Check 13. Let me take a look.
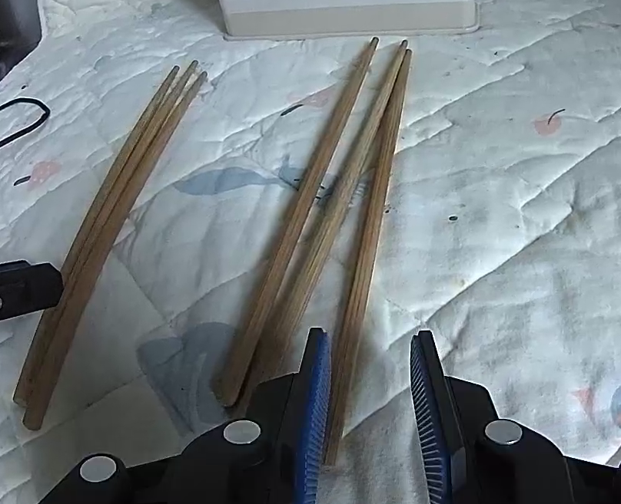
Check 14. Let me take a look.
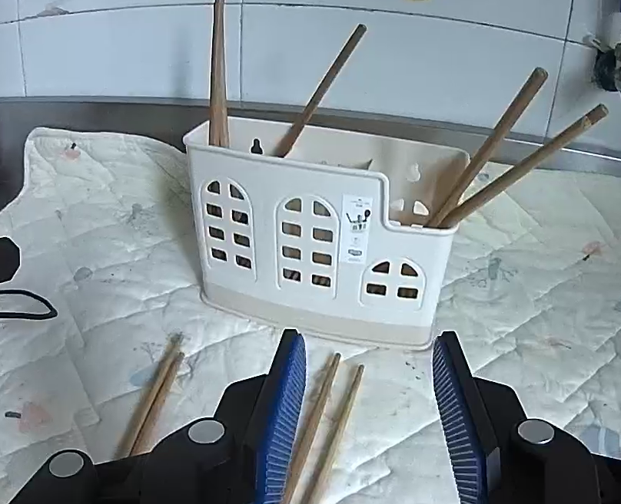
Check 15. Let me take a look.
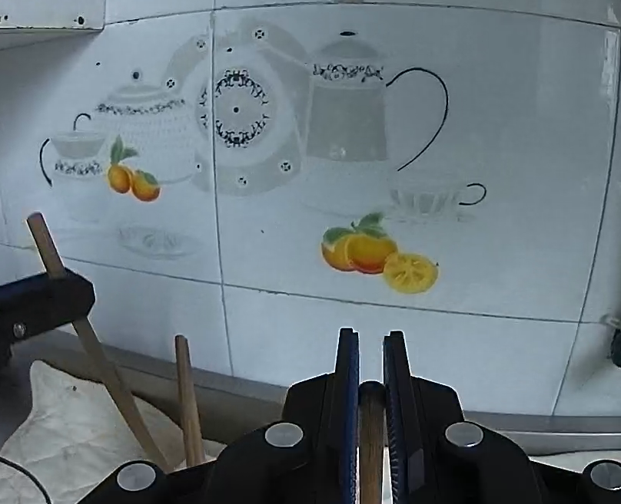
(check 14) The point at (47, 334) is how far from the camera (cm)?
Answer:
34.4 cm
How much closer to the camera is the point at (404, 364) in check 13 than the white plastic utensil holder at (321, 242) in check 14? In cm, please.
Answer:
17.5 cm
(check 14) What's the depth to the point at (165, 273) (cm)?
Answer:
41.9 cm
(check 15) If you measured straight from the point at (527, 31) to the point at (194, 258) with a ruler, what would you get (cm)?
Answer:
35.2 cm
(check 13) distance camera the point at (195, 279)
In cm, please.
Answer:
18.3 cm
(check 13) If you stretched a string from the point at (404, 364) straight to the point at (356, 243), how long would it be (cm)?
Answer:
5.3 cm
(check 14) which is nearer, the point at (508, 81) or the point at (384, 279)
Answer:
the point at (384, 279)
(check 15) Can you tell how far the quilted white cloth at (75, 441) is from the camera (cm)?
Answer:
51.2 cm
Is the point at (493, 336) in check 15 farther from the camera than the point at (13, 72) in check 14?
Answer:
no
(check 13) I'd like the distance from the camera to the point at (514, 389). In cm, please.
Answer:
12.6 cm
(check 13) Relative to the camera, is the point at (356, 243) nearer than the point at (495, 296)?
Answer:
no
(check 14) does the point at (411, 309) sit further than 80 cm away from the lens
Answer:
no
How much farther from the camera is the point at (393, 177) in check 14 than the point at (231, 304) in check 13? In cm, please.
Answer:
16.9 cm
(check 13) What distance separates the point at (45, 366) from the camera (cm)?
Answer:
16.9 cm
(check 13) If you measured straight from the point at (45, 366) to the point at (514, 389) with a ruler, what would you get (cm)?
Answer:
17.3 cm
